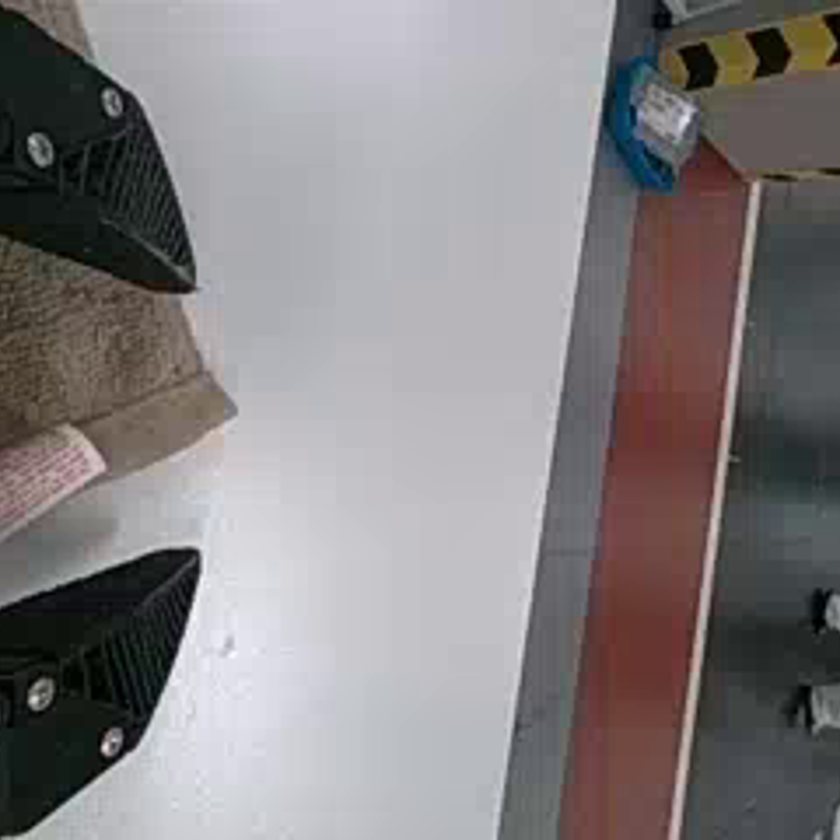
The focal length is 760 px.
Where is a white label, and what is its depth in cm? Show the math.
Pixel: (22, 481)
Endpoints: (6, 450), (43, 509)
Size in pixels = sqrt((43 - 6)^2 + (509 - 450)^2) = 70 px
Physical size ≈ 1.7 cm
Depth = focal length * physical size / size in pixels = 760 * 1.7 / 70 = 18.5 cm
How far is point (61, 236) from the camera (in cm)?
17.9
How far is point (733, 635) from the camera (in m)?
3.085
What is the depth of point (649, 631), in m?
2.430
